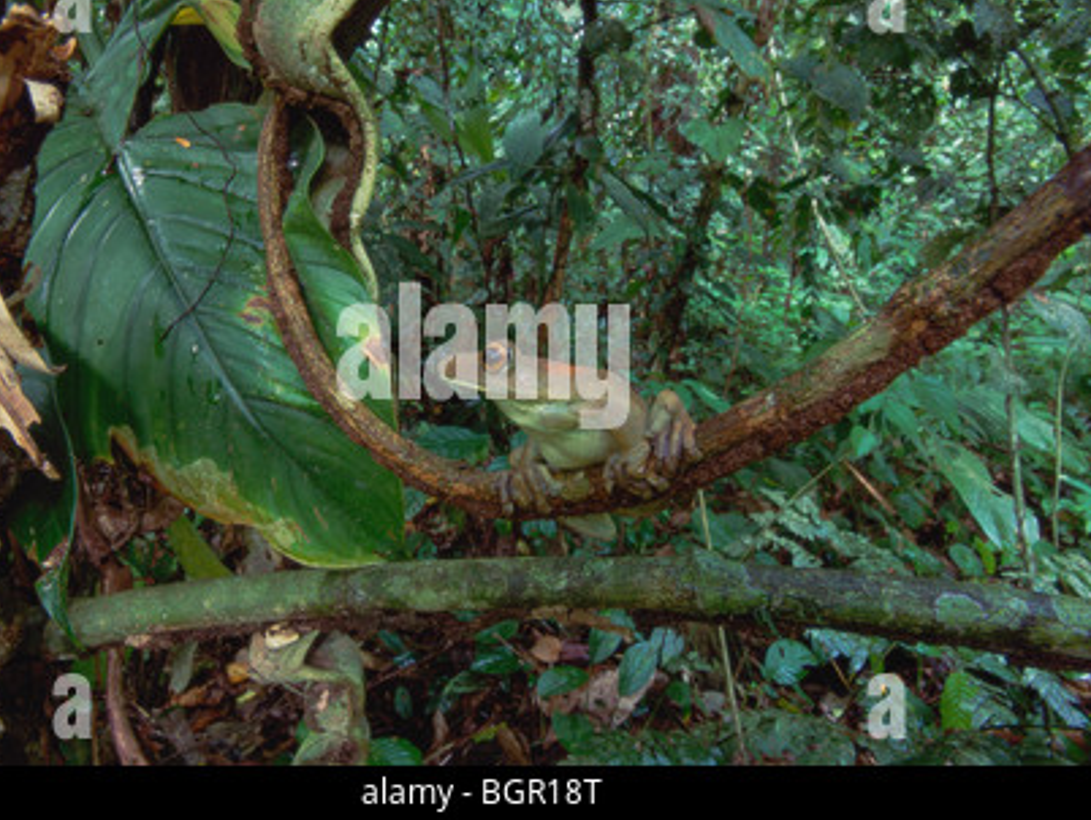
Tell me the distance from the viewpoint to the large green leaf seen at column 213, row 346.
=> approximately 480 millimeters
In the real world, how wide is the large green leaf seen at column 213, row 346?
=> approximately 168 millimeters
